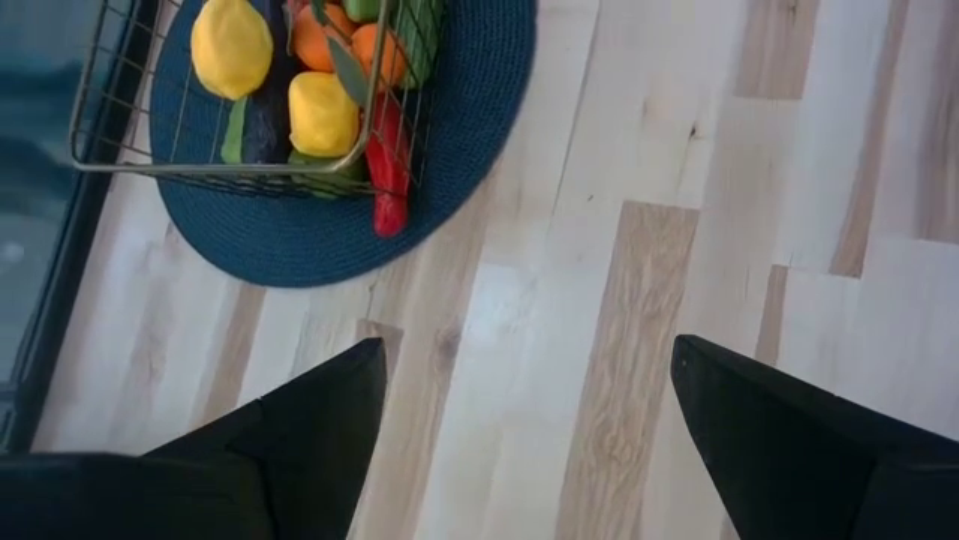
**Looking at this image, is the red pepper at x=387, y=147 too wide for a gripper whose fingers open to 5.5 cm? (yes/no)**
no

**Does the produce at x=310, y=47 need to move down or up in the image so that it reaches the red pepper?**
down

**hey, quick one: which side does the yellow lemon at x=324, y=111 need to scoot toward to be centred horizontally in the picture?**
right

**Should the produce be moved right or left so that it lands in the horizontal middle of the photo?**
right

